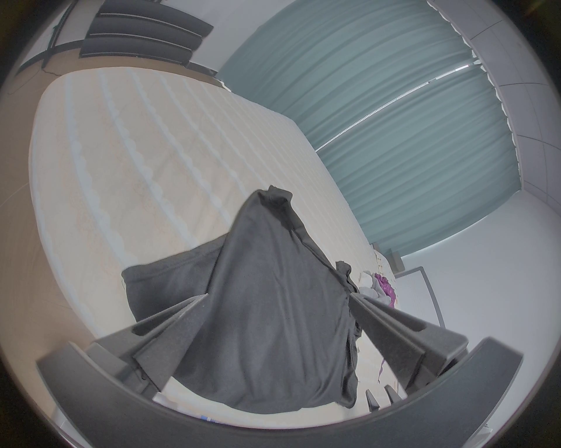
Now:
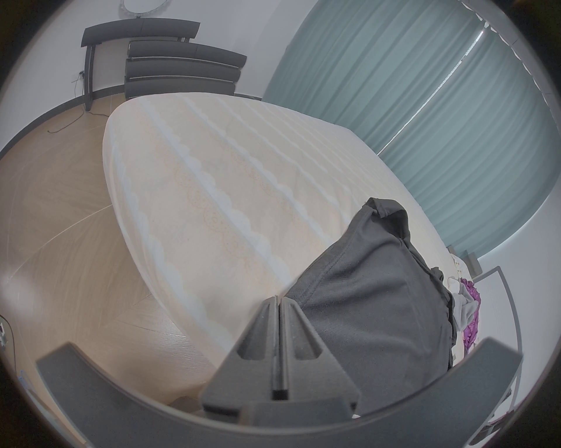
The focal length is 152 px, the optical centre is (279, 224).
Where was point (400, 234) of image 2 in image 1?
[289, 225]
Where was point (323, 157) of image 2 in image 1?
[225, 140]
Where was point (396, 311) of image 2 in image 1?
[252, 299]
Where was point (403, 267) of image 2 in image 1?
[280, 257]
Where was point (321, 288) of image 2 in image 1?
[147, 264]
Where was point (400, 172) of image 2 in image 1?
[335, 170]
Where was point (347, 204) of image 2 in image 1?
[225, 189]
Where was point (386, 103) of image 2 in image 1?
[338, 103]
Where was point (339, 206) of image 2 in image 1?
[211, 190]
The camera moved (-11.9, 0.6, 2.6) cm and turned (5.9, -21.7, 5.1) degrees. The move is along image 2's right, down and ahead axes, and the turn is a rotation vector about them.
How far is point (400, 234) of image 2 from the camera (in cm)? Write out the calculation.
In image 1: (289, 225)
Lens distortion: too large to triangulate
Depth by eye ≈ 27.8 cm
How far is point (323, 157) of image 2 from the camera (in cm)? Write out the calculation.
In image 1: (225, 140)
Lens distortion: too large to triangulate
Depth by eye ≈ 33.9 cm
